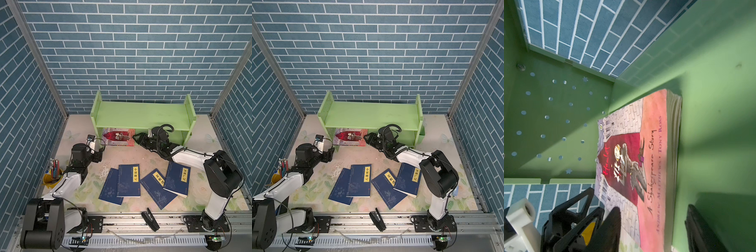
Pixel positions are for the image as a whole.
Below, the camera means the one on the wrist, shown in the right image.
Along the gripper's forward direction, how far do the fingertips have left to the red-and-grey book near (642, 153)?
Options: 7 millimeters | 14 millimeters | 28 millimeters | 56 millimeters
56 millimeters
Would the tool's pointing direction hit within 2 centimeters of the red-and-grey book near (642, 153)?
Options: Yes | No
Yes
